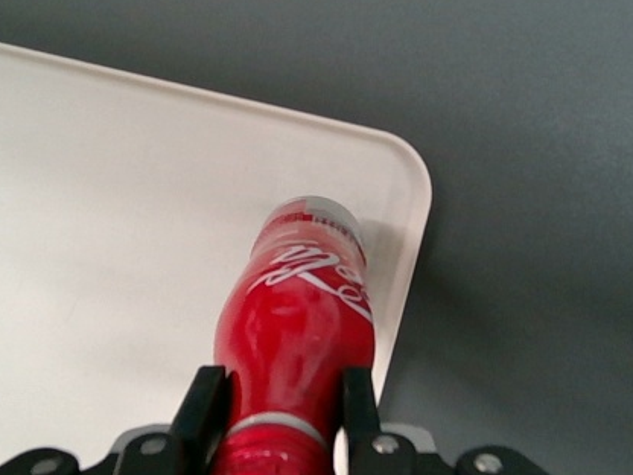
What depth would a depth sensor at the camera report for the spot at pixel 601,154 in centimetres? Leave out the unit.
Answer:
31.0
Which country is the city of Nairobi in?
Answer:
Kenya
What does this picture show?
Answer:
A black robotic gripper is holding a red bottle with white script lettering over a cream tray on a dark grey surface.
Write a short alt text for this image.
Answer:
A gripper holds a red bottle above the corner of a pale tray.
is the cream tray at 49,258 closer than 90 centimetres to the camera
Answer:
yes
Depth reading at the red coke bottle at 286,335 in centimetres? Leave out the unit.
Answer:
14.6
